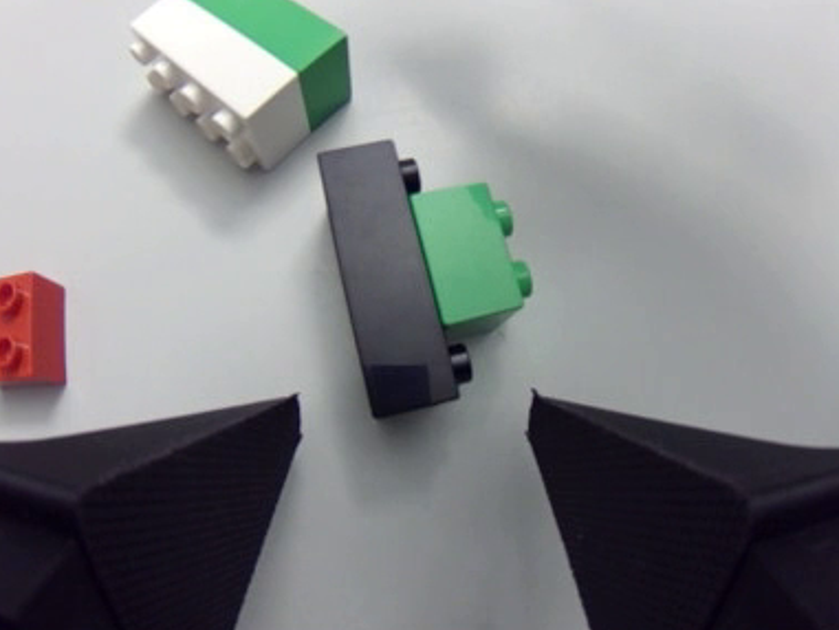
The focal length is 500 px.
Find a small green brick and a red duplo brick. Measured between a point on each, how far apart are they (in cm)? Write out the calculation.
Small green brick: pixel (481, 280), depth ≈ 11.0 cm
Red duplo brick: pixel (16, 344), depth ≈ 10.8 cm
Difference in the image plane ≈ 12.7 cm
Depth difference = 11.0 - 10.8 = 0.2 cm
Total distance = √(difference in the image plane² + depth difference²) = √(12.7² + 0.2²) = 12.7 cm
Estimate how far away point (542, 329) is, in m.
0.140
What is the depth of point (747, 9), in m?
0.193
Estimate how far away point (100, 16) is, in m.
0.165
